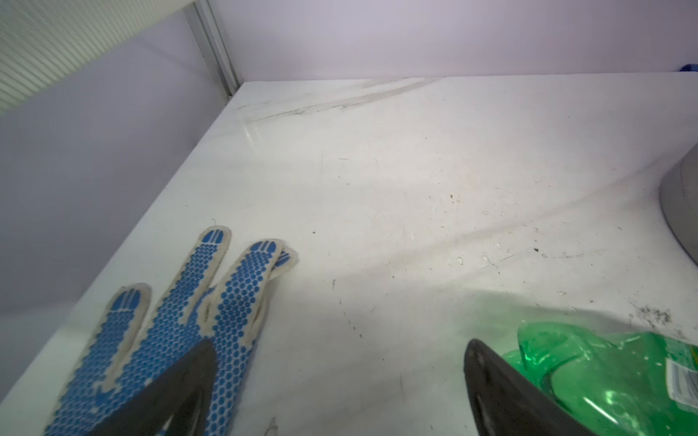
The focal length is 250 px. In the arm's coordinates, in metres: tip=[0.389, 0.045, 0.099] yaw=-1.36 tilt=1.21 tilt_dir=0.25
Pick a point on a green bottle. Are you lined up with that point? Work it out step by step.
Green bottle: pixel (621, 382)
Where the gripper would land if lowered vertically: (352, 391)
Error right in the picture: about 0.118 m
Error up in the picture: about -0.006 m (measured in the arm's xy plane; from this camera angle, the point appears above the landing spot)
Picture right, in the arm's axes = (cos(yaw), sin(yaw)) = (cos(-1.36), sin(-1.36)) = (0.209, -0.978)
Picture up, in the arm's axes = (-sin(yaw), cos(yaw)) = (0.978, 0.209)
Move = error right * picture right + error up * picture up = 0.118 * (0.209, -0.978) + (-0.006) * (0.978, 0.209) = (0.019, -0.117) m
New position = tip + move = (0.389, 0.045) + (0.019, -0.117) = (0.408, -0.072) m
Distance to move = sqrt(0.019^2 + (-0.117)^2) = 0.119 m
Lined up (within 0.02 m)? 0.119 >= 0.02, so no
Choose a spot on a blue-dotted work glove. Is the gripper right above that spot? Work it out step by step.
Blue-dotted work glove: pixel (197, 312)
Where the gripper would land if lowered vertically: (352, 391)
Error right in the picture: about -0.096 m
Error up in the picture: about 0.038 m
Picture right, in the arm's axes = (cos(yaw), sin(yaw)) = (cos(-1.36), sin(-1.36)) = (0.209, -0.978)
Picture up, in the arm's axes = (-sin(yaw), cos(yaw)) = (0.978, 0.209)
Move = error right * picture right + error up * picture up = -0.096 * (0.209, -0.978) + 0.038 * (0.978, 0.209) = (0.017, 0.102) m
New position = tip + move = (0.389, 0.045) + (0.017, 0.102) = (0.406, 0.147) m
Distance to move = sqrt(0.017^2 + 0.102^2) = 0.103 m
Lined up (within 0.02 m)? 0.103 >= 0.02, so no
